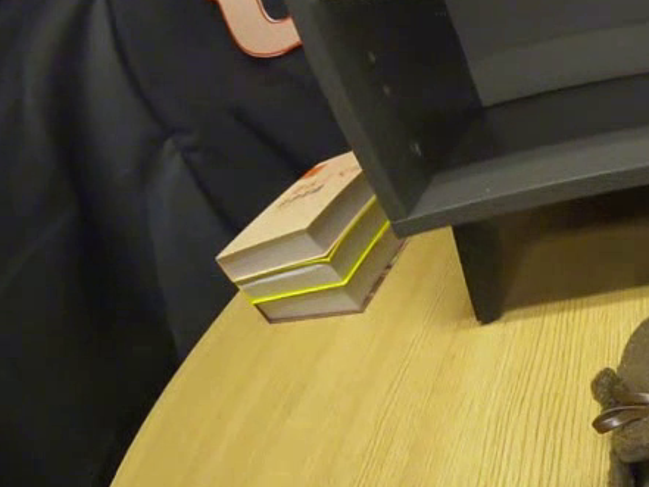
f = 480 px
[request] Depth estimate for the spot at <243, 347>, please.
[reply] 58.1 centimetres
[request] I need to know: is the shoe cabinet at <637, 144> over 20 centimetres from the camera? (Y/N)
[reply] Y
[request] how far is the shoe cabinet at <637, 144> from the spot at <243, 347> in real life
[reply] 49.0 centimetres
[request] In this picture, how far from the camera is the spot at <573, 355>?
[reply] 28.1 centimetres
[request] Which is more close to camera, the spot at <476, 403> or the spot at <193, 386>?
[reply] the spot at <476, 403>
[request] What's the distance from my viewpoint to the spot at <633, 281>?
[reply] 30.5 centimetres
[request] Answer this for the image: the spot at <529, 89> closer to the camera than the spot at <290, 149>? (Y/N)
[reply] Y
